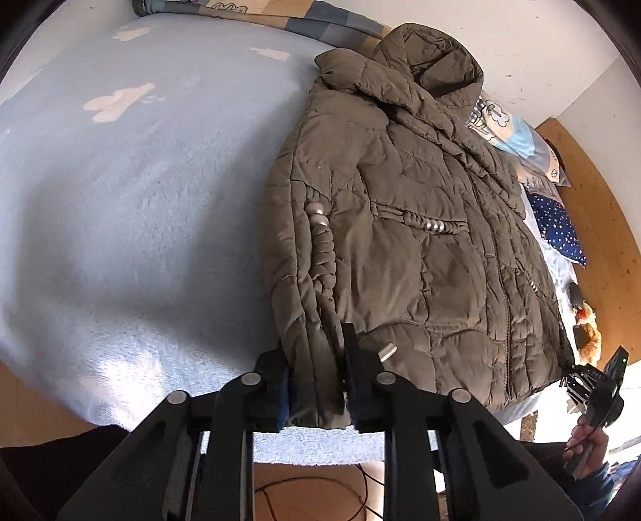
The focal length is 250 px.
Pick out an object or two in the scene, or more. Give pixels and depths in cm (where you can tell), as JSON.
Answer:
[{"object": "brown puffer jacket", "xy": [401, 241], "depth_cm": 17.2}, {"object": "braided drawcord", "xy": [323, 249], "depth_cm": 12.9}, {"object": "white wall", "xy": [541, 40]}, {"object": "hood", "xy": [433, 52]}, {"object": "light blue fleece blanket", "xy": [140, 200], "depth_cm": 13.4}]

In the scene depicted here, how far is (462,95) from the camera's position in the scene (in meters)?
0.406

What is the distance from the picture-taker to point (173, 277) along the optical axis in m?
0.128

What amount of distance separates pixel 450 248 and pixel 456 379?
11.3cm

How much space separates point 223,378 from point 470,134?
0.435 m

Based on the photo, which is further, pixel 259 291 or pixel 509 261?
pixel 509 261

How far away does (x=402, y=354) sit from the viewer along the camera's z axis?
138 millimetres

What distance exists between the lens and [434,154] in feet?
0.871

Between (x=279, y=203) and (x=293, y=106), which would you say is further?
(x=293, y=106)

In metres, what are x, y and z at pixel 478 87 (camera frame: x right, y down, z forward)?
(0.394, -0.444, 0.385)

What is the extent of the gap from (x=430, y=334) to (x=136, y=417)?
7.61 inches

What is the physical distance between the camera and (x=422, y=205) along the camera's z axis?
20.2 cm

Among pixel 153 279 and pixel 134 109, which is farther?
pixel 134 109

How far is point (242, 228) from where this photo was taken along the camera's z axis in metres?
0.158

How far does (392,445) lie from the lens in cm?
4.9

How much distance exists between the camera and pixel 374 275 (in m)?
0.150

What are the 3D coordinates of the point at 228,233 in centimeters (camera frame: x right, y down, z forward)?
(-5.9, -2.2, 15.3)

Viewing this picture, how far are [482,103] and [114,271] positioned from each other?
0.945 metres
